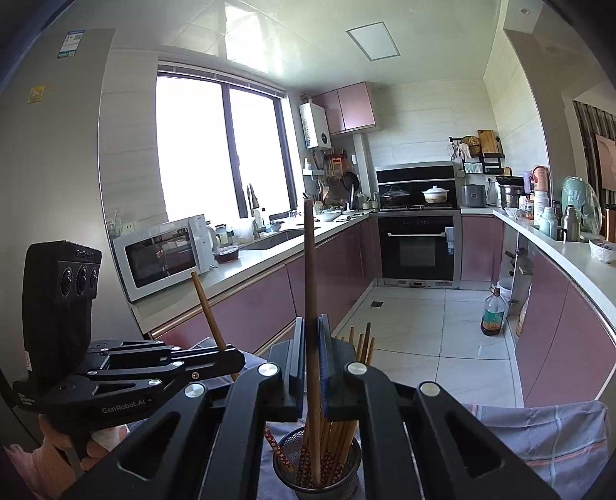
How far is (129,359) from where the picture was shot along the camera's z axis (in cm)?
11.8

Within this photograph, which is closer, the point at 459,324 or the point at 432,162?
the point at 459,324

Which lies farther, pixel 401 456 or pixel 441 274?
pixel 441 274

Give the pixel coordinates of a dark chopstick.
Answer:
(310,292)

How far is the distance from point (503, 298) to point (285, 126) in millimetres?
2531

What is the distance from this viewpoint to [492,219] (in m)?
1.619

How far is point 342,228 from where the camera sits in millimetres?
1716

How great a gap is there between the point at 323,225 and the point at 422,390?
1.792m

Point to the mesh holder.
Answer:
[320, 469]

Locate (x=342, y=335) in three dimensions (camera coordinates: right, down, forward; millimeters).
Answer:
(251, 530, 1745)

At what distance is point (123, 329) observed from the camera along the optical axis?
45.0 centimetres

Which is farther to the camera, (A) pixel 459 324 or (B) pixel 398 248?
(B) pixel 398 248

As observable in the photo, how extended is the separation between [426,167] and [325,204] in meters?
1.192

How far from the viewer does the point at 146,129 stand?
3.082 ft

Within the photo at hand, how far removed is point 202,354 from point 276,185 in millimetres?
2292

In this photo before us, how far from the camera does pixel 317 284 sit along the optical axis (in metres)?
1.465

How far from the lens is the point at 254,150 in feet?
6.346

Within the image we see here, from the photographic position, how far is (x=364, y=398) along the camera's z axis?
6.7 centimetres

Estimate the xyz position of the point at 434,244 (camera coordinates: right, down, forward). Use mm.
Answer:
(1186, -212, 2028)
